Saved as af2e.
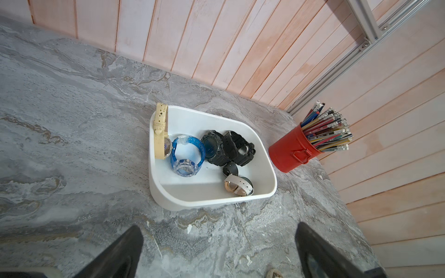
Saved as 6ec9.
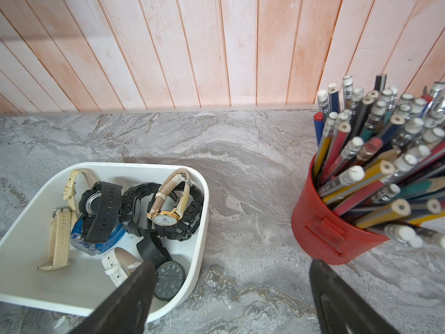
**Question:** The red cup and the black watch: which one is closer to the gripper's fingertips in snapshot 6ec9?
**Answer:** red cup

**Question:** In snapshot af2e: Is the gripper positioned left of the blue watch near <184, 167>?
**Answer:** no

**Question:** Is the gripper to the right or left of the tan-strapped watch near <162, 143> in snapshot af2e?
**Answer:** right

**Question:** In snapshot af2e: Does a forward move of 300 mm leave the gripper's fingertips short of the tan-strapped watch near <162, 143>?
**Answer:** no

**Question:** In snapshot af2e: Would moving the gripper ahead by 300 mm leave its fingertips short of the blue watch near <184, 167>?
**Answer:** no

